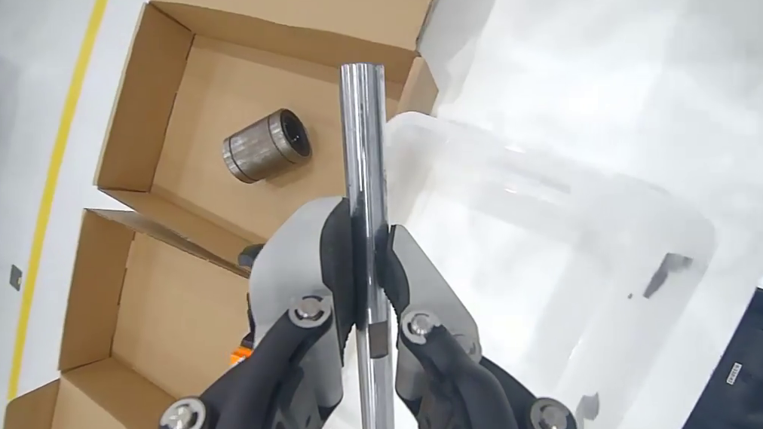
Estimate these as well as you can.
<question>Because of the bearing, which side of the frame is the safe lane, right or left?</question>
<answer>Right.</answer>
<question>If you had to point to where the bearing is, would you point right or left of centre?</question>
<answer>Left.</answer>
